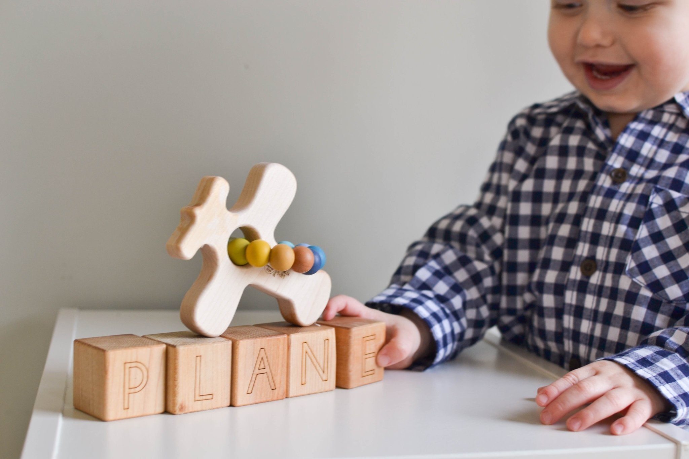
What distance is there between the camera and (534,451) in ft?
1.58

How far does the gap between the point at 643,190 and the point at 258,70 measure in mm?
537

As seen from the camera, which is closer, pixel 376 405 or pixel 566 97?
pixel 376 405

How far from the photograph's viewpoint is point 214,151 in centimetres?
91

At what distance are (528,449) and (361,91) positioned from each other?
62 cm

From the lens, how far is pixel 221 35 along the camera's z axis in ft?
2.96

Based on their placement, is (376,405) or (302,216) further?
(302,216)

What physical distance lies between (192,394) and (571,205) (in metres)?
0.54

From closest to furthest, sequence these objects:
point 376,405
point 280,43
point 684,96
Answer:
point 376,405
point 684,96
point 280,43

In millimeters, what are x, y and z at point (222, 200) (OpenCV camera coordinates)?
(-104, -25, 545)

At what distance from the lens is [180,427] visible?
497 mm

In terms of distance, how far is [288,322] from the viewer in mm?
631

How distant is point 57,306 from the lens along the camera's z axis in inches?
35.0

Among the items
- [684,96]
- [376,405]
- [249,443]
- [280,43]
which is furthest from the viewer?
[280,43]

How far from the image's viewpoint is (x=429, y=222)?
3.37 feet

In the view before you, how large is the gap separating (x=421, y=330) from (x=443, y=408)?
0.54 feet

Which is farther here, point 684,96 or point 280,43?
point 280,43

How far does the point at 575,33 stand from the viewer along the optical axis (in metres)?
0.79

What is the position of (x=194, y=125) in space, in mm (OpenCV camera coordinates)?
(-212, -147, 904)

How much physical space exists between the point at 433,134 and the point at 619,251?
1.20 ft

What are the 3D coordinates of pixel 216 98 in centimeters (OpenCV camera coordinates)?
(-18, -19, 91)

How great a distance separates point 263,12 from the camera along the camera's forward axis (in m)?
0.92

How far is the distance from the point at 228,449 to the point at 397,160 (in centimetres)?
62
